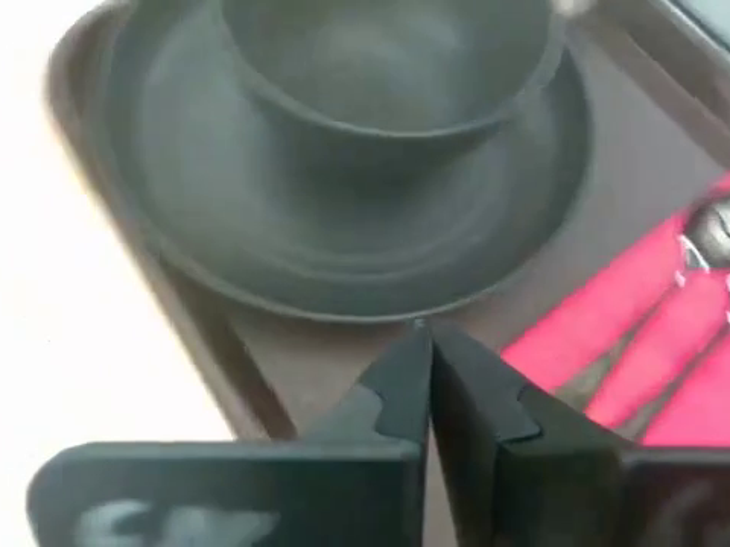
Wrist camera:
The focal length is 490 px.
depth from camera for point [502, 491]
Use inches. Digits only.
2.5
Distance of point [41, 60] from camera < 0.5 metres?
yes
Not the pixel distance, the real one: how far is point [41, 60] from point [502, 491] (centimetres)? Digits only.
33.7
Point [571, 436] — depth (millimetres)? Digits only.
61
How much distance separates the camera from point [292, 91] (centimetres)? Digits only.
24.6
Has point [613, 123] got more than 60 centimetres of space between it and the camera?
no
